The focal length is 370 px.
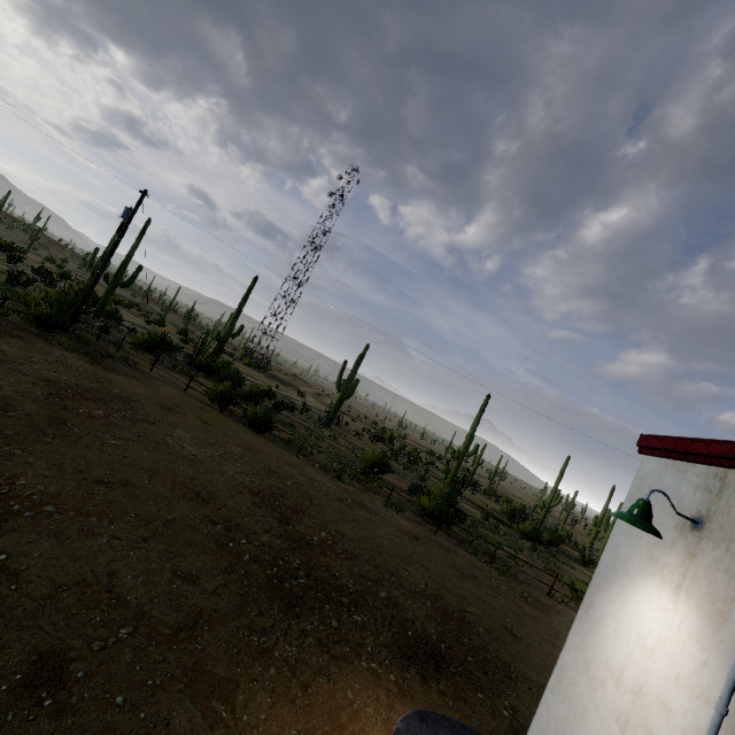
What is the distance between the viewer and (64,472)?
7.17 m

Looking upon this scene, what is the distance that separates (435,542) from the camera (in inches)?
603

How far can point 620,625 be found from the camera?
154 inches

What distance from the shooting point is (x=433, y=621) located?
27.2 feet

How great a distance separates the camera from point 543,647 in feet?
32.4

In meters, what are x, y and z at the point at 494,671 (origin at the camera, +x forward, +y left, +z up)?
(7.61, -2.63, -6.29)

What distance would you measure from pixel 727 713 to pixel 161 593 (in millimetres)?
6225

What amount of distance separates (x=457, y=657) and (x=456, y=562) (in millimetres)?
6882

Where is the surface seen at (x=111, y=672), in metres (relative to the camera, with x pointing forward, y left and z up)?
(3.99, 2.77, -3.31)

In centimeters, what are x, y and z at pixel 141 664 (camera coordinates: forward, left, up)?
(423, 260, -342)

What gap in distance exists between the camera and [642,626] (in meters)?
3.66

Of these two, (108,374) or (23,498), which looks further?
(108,374)

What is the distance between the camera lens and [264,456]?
15.5 m

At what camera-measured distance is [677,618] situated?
3359 mm

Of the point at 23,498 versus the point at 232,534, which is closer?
the point at 23,498

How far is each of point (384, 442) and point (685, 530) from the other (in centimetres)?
5102

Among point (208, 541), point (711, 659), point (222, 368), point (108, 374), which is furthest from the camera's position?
point (222, 368)

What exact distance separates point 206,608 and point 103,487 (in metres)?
3.56

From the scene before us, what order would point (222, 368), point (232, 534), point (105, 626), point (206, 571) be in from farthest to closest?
point (222, 368), point (232, 534), point (206, 571), point (105, 626)

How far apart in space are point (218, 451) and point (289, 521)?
15.0ft

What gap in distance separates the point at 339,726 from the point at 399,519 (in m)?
11.7

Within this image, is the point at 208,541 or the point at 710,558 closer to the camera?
the point at 710,558

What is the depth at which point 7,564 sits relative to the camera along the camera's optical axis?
466cm
